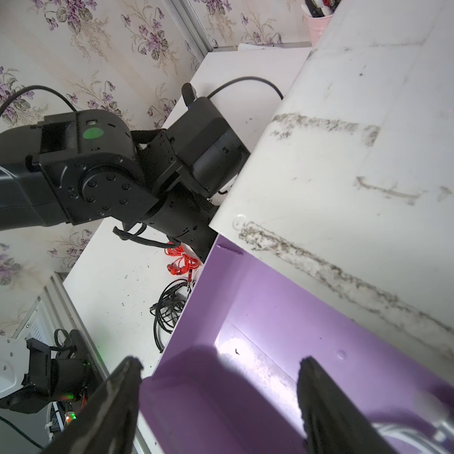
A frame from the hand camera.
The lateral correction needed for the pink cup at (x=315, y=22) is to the right.
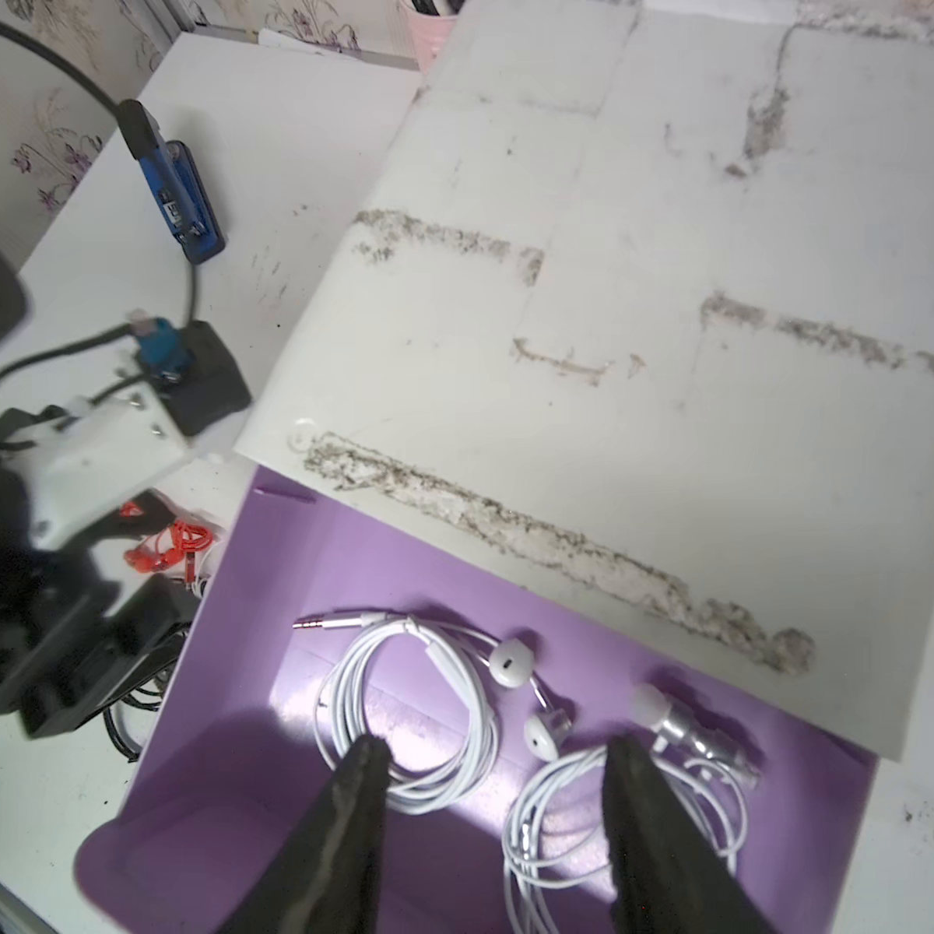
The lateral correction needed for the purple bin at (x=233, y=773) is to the left.
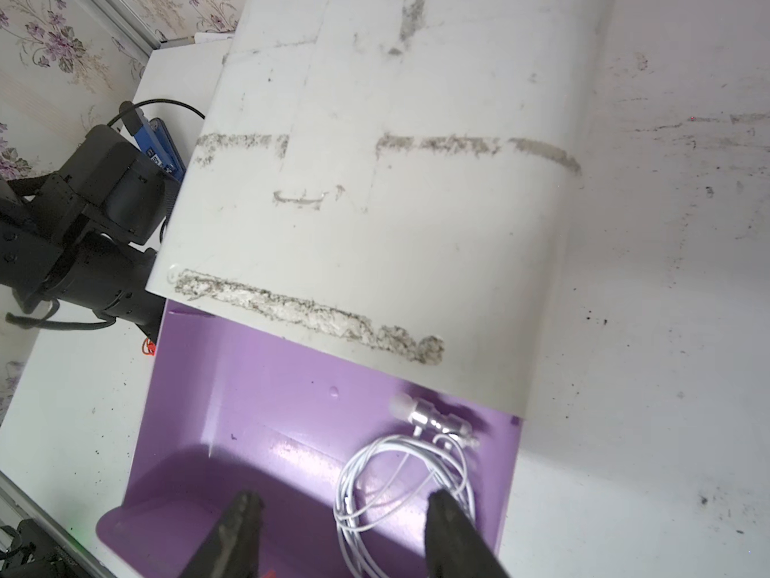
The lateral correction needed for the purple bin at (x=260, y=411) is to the left.
